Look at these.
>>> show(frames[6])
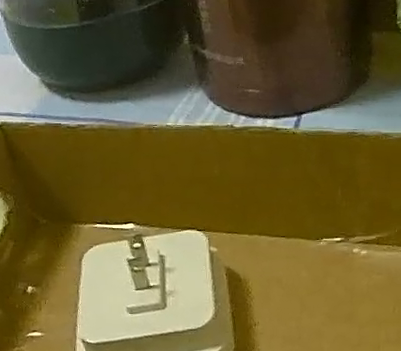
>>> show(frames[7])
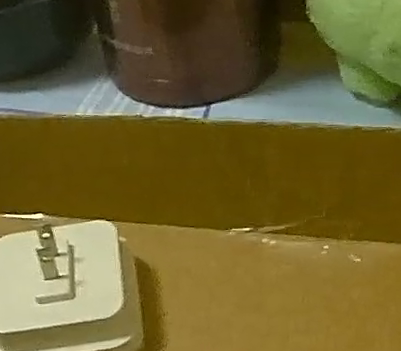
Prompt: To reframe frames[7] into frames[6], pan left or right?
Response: Left

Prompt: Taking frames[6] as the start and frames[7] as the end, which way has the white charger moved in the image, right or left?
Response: Left

